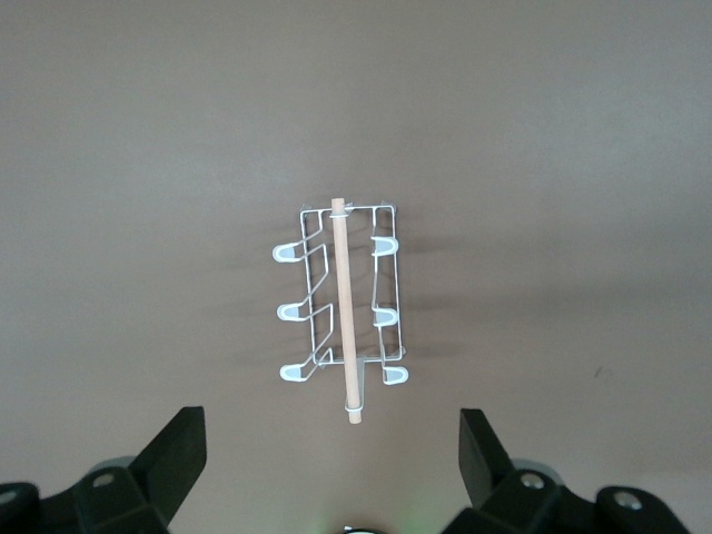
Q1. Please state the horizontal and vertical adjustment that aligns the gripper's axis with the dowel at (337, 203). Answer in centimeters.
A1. 1.2 centimeters left, 10.8 centimeters up

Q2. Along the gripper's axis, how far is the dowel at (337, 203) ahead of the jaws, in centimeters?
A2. 28.6 centimeters

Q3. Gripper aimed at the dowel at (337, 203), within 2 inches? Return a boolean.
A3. false

